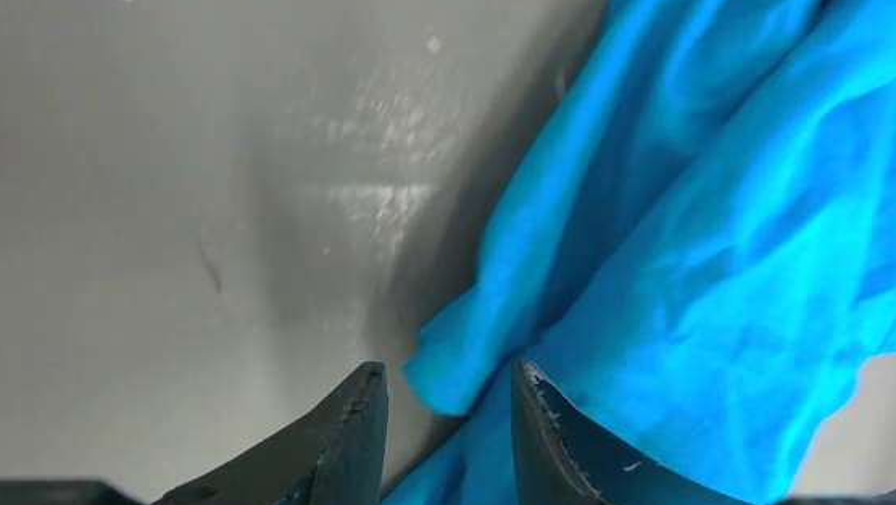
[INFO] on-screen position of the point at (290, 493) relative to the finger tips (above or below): below
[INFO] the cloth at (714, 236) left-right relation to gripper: right
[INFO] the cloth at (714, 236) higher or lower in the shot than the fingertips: higher
